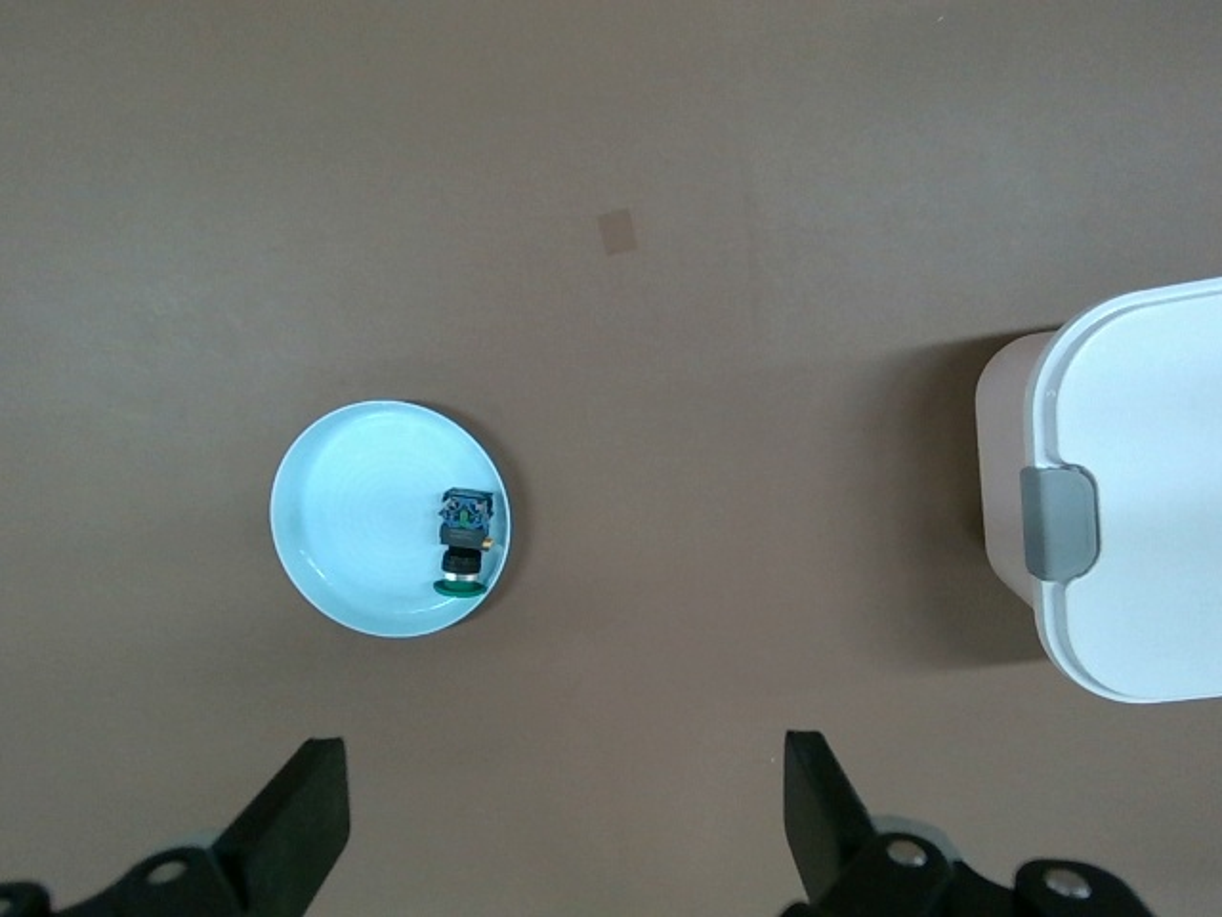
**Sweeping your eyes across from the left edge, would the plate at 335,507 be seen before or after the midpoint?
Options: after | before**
before

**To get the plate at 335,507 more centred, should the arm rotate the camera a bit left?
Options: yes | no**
yes

